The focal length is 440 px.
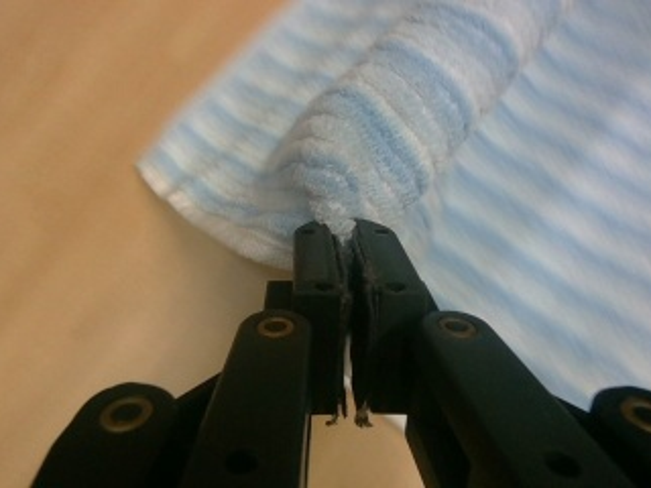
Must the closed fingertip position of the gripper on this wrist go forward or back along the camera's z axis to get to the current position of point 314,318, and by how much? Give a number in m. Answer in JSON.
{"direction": "back", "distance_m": 0.030}

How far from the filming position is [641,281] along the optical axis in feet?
0.63

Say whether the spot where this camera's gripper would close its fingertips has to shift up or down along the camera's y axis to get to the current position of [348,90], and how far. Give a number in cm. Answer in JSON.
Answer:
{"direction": "up", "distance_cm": 6.4}

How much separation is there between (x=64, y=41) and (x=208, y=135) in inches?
4.31

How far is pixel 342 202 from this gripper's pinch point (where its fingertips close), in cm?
4.1

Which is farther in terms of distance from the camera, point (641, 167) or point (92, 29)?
point (92, 29)

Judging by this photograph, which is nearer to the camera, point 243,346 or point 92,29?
point 243,346

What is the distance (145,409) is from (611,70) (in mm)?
245

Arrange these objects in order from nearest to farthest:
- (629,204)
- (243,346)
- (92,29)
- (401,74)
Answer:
(243,346) < (401,74) < (629,204) < (92,29)

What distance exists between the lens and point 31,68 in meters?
0.24

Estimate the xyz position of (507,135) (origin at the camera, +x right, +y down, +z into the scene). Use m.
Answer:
(0.084, -0.050, 0.209)

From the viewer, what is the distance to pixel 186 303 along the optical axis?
0.20 metres

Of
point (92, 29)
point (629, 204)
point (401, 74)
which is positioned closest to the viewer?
point (401, 74)

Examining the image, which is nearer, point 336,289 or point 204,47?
point 336,289

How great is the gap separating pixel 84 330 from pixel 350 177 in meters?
0.15

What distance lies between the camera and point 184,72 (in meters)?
0.23

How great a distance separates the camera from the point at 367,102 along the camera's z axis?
6.35 inches

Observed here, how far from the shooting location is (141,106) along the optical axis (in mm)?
227

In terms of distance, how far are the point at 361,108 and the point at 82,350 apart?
0.17 meters

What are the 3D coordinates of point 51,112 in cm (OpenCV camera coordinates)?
(-14.9, -7.1, 23.0)

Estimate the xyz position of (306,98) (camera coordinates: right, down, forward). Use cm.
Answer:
(-1.0, -7.3, 22.0)

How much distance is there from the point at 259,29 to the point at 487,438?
0.23m

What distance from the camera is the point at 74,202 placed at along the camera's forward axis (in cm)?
21.7

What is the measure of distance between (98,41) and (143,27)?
27mm

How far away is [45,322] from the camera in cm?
20.3

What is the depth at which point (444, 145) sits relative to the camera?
17.2cm

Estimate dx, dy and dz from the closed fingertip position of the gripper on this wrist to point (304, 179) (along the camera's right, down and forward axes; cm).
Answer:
(-1.0, -3.0, 4.2)
